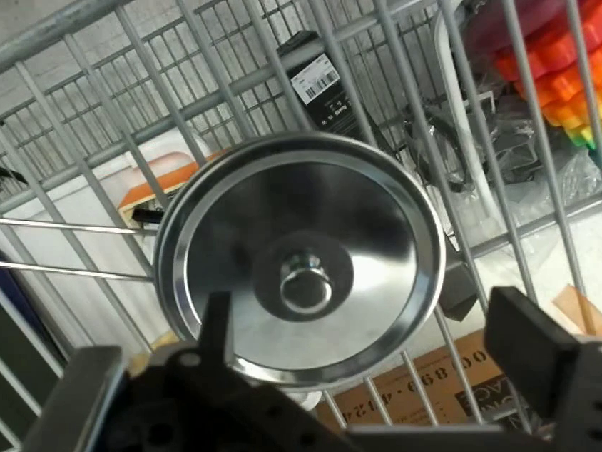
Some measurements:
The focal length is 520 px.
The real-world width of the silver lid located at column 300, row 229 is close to 9.3 cm.
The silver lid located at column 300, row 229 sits 17.5 cm from the camera.
